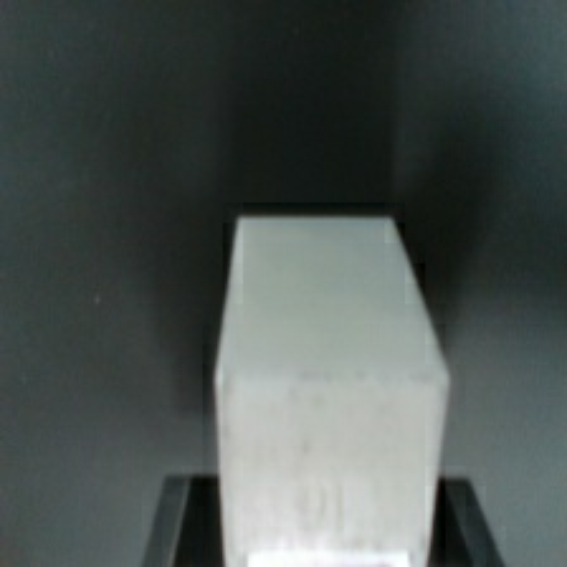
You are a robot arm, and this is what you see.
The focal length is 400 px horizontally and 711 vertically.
Taking depth into account, what's the distance between the surface at <368, 137> and the surface at <178, 87>, in cm? Round it. Leave out the unit. Answer: 4
How far apart are the surface at <439, 211> and the surface at <49, 206> in real space, point to point, in cm? Round it. Leave out the unit. Answer: 8
From where this photo was taken, how far away is the surface at <193, 178>, in cm? Round it. Leave out the unit. Answer: 8
Distance, the surface at <59, 454> to the surface at <193, 178>, in cm? Round it. Leave out the unit. Answer: 5
The surface at <439, 211>: more than 6 cm from the lens or not? Return a boolean. Answer: true
